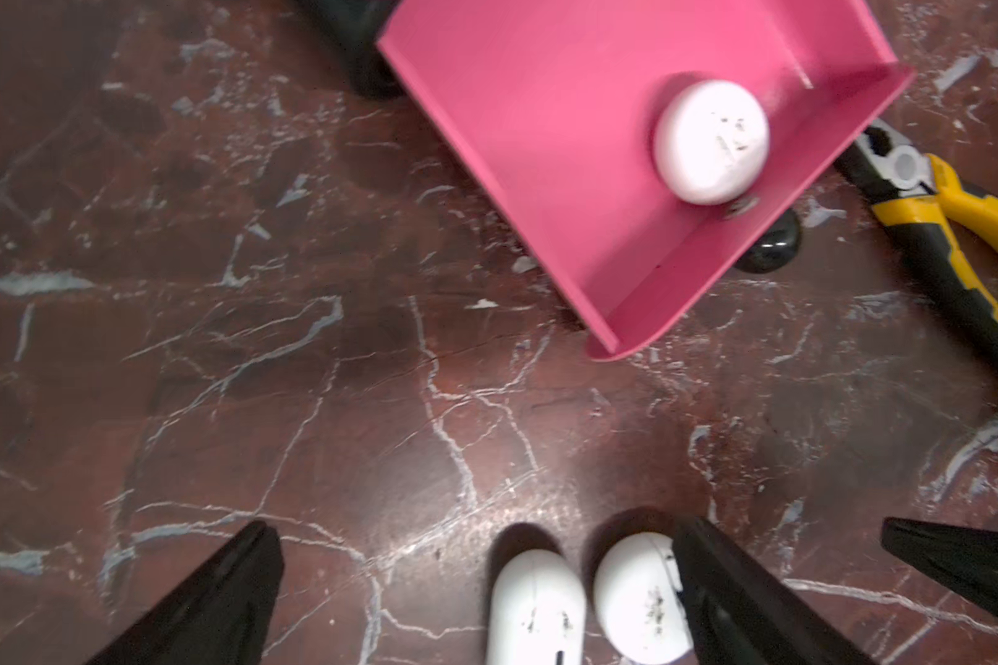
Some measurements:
The bottom tray located at (559, 92): offset from the fingertips, in the hand frame?
Options: 0.04 m to the left, 0.08 m down, 0.14 m forward | 0.04 m to the left, 0.08 m up, 0.14 m forward | 0.04 m to the right, 0.08 m down, 0.14 m forward | 0.04 m to the right, 0.08 m up, 0.14 m forward
Answer: 0.04 m to the right, 0.08 m up, 0.14 m forward
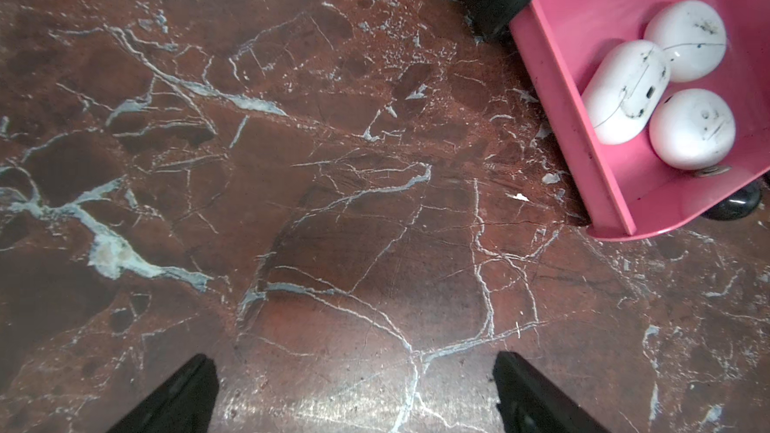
The oval case located at (626, 92): offset from the fingertips, in the hand frame?
Options: 0.16 m to the left, 0.06 m down, 0.12 m forward | 0.16 m to the right, 0.06 m up, 0.12 m forward | 0.16 m to the left, 0.06 m up, 0.12 m forward | 0.16 m to the right, 0.06 m down, 0.12 m forward
Answer: 0.16 m to the right, 0.06 m up, 0.12 m forward
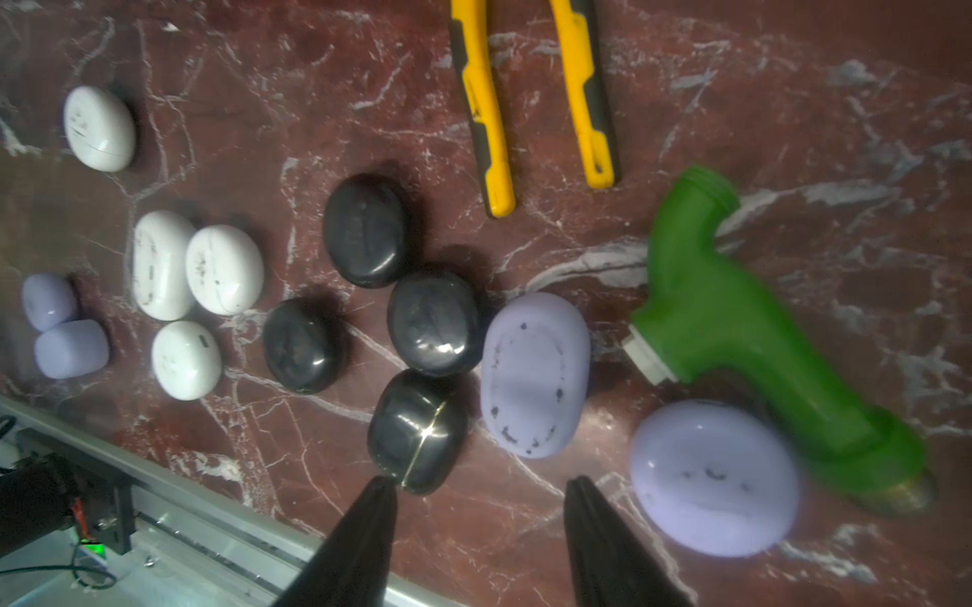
The lilac case located at (533, 373): offset from the fingertips, in the hand frame (m)?
Answer: 0.02 m to the right, 0.01 m up, 0.04 m forward
